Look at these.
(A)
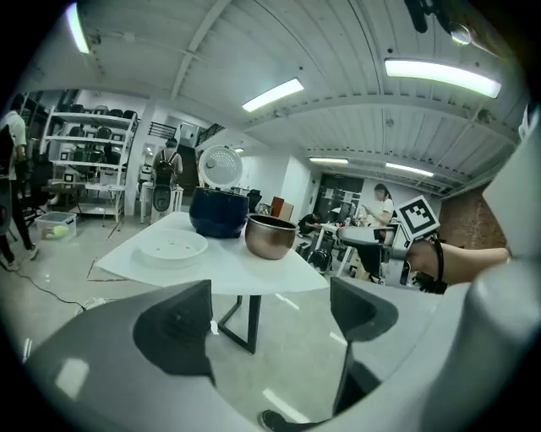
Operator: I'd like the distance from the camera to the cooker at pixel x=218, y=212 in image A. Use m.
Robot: About 0.50 m.
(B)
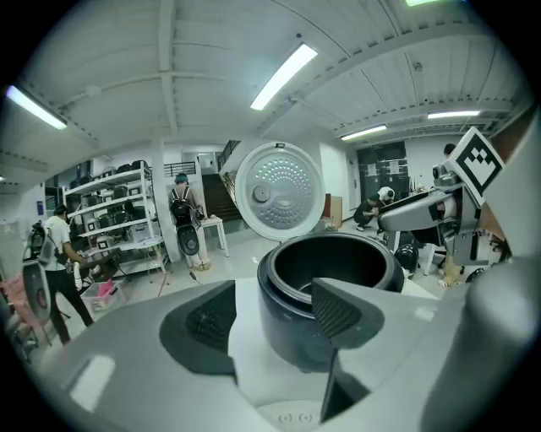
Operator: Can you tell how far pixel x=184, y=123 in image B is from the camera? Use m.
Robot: About 2.02 m.
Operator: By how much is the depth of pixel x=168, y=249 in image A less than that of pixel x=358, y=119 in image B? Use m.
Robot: 2.01 m.
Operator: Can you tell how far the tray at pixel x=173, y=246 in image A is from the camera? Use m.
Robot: About 0.37 m.
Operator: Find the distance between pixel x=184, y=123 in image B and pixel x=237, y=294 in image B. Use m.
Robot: About 3.26 m.
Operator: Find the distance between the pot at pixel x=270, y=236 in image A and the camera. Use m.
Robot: About 0.44 m.
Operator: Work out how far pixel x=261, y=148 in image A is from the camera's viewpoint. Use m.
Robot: About 4.38 m.
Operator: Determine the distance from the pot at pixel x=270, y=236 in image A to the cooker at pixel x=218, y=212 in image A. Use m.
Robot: About 0.24 m.
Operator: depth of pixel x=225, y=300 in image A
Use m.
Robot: About 0.97 m.
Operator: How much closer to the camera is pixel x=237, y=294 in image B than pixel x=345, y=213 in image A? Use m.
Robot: 2.07 m.
